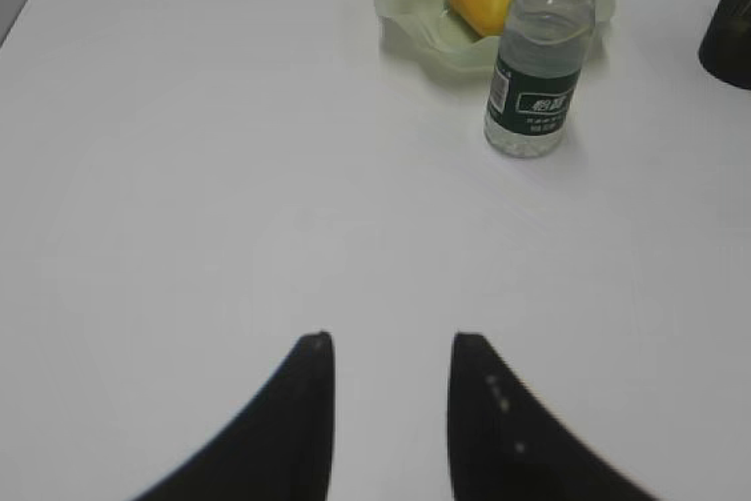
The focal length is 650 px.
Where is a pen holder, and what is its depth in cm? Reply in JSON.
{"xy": [750, 49], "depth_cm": 52.4}
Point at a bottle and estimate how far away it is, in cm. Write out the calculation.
Location: (549, 29)
Endpoints: (506, 18), (589, 43)
Size in pixels = √((589 - 506)² + (43 - 18)²) = 87 px
Actual size ≈ 5.5 cm
Depth = focal length · actual size / size in pixels = 650 · 5.5 / 87 = 41.1 cm
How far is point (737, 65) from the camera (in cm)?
53.7
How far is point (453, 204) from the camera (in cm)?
45.3
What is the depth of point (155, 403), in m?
0.355
